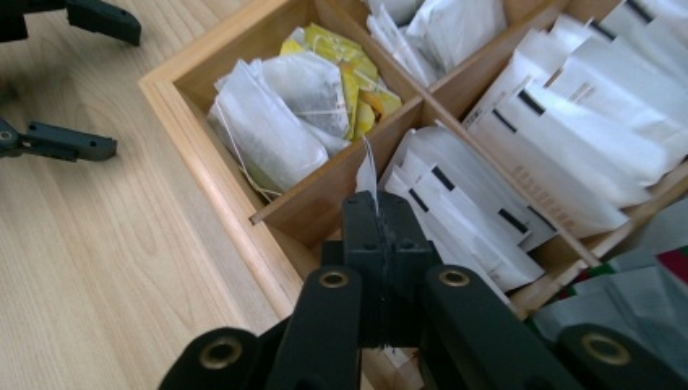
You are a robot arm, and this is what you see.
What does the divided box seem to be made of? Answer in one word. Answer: Wood
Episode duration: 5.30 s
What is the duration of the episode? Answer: 5.30 s
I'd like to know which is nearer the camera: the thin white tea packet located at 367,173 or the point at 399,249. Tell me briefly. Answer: The point at 399,249 is the nearer one.
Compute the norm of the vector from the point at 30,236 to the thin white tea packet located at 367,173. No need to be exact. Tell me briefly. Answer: I get 221 mm.
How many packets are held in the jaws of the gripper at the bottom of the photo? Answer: The gripper is holding one packet.
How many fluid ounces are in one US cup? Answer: 8 fluid ounces
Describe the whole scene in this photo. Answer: A black gripper reaches over a divided box and holds a thin white packet between its jaws. The compartments hold white, yellow and darker packets, many of which look like tea bags. The box sits on a light surface with a wood grain, and parts of another black mechanism show at the upper left.
